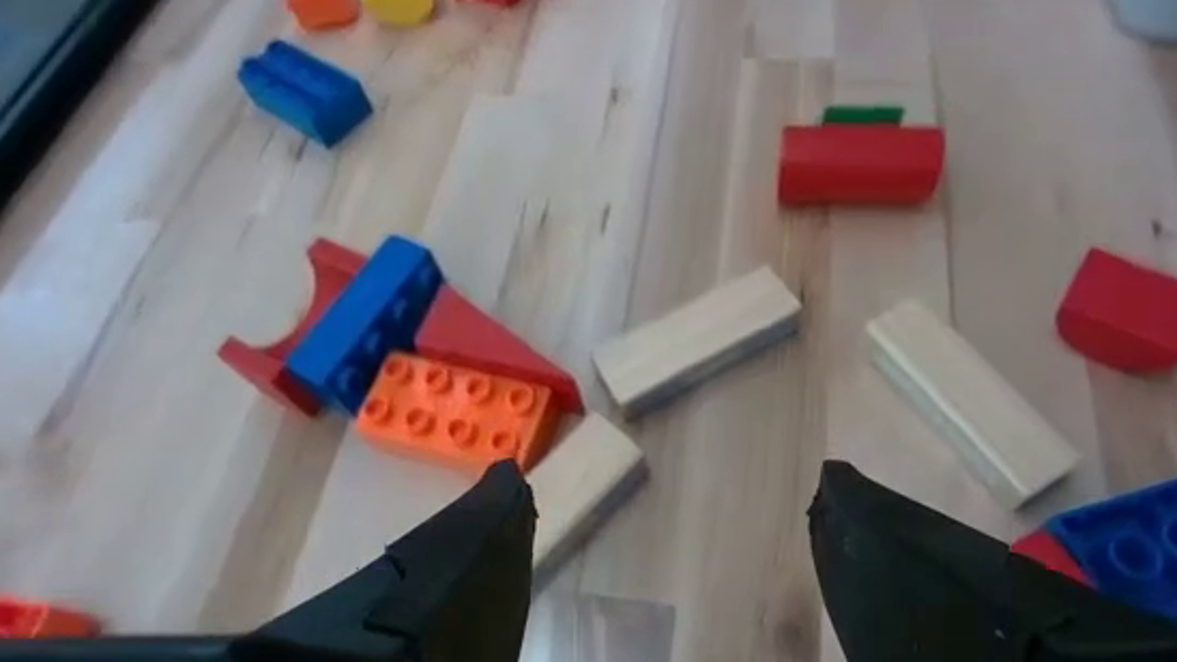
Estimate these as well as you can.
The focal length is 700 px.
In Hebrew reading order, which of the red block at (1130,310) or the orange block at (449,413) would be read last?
the orange block
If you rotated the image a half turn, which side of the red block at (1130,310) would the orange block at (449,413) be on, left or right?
right
